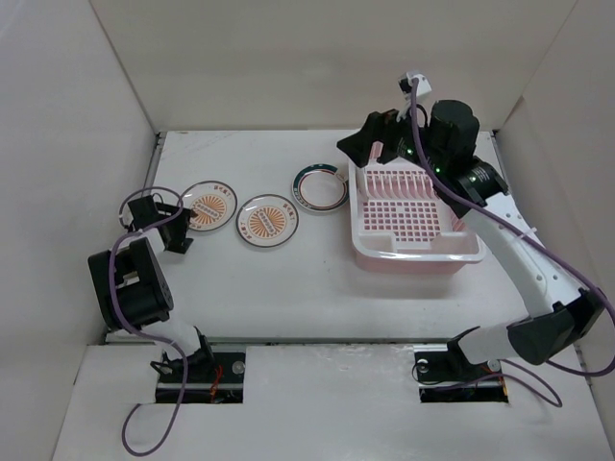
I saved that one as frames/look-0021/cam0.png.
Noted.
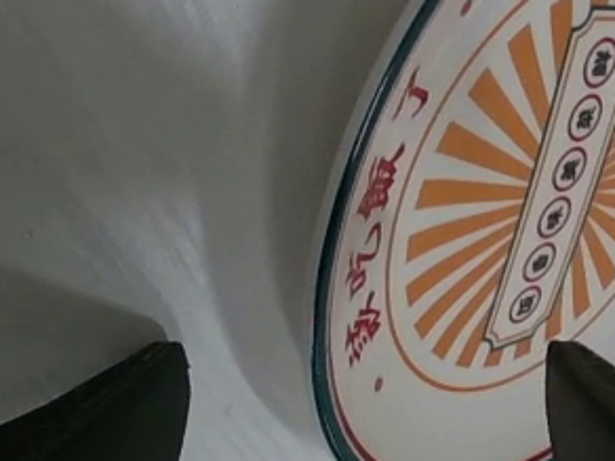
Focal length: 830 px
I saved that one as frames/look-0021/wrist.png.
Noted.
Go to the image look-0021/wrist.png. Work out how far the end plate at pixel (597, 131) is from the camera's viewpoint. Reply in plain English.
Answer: The end plate at pixel (597, 131) sits 18.6 cm from the camera.
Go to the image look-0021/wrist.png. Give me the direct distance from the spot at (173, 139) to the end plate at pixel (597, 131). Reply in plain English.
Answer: The distance separating the spot at (173, 139) and the end plate at pixel (597, 131) is roughly 10.4 cm.
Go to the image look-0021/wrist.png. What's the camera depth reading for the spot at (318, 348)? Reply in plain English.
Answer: The spot at (318, 348) appears at a camera distance of 14.7 cm.
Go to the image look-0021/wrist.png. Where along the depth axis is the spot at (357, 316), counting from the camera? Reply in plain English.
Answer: The distance between the lens and the spot at (357, 316) is 16.0 cm.
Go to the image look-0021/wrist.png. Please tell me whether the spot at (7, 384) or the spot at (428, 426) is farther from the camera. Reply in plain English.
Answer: Given the spot at (7, 384) and the spot at (428, 426), the farther one from the lens is the spot at (428, 426).
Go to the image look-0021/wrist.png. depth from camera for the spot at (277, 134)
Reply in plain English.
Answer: The spot at (277, 134) has a depth from the camera of 14.1 cm.
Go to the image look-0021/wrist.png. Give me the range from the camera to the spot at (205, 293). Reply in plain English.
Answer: The depth of the spot at (205, 293) is 14.8 cm.
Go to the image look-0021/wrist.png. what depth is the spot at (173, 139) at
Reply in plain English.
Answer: The distance between the lens and the spot at (173, 139) is 13.1 cm.
